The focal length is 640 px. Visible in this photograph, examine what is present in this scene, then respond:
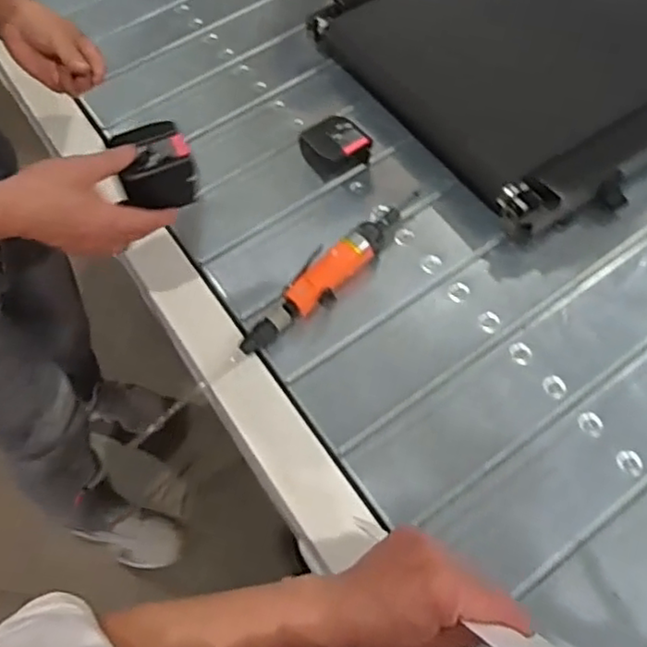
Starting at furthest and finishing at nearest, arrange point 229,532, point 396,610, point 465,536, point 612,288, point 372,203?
point 229,532
point 372,203
point 612,288
point 465,536
point 396,610

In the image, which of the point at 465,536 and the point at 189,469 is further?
the point at 189,469

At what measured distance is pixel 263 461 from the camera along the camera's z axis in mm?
678

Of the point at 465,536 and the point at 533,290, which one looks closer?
the point at 465,536

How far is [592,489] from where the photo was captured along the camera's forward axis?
63.9cm

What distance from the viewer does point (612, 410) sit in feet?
2.198

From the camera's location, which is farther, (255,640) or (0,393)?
(0,393)

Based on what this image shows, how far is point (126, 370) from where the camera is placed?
4.814 ft

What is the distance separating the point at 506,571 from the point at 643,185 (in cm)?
52.4

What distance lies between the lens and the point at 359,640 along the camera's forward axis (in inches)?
14.74

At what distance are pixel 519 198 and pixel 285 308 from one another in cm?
30.7

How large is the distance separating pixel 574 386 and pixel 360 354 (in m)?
0.231

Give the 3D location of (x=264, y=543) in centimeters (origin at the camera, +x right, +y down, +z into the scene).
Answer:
(-12.0, 44.9, 135.0)

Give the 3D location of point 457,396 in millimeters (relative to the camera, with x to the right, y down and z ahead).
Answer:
(144, 77, 696)

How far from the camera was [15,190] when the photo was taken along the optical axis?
528mm

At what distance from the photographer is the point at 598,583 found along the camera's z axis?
0.603 metres

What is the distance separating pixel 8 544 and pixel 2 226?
102.4cm

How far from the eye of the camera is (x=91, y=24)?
1.019m

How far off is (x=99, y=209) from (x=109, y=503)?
80.1 centimetres

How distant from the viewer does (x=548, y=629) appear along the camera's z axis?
0.584 metres

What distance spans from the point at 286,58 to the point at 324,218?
1.108 ft

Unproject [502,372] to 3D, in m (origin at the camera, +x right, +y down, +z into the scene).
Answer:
(0.195, 0.052, 0.704)

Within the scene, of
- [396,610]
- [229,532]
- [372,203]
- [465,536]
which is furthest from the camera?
[229,532]
